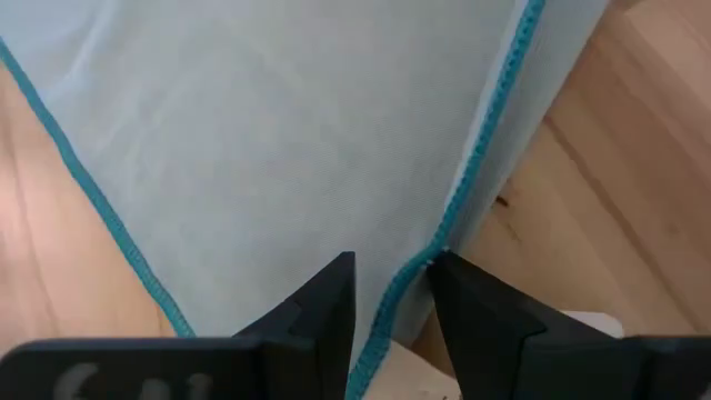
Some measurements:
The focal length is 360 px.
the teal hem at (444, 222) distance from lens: 4.3 inches
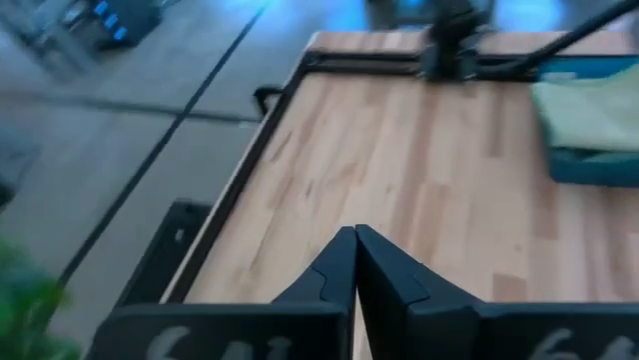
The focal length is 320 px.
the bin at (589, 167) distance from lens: 19.9 inches
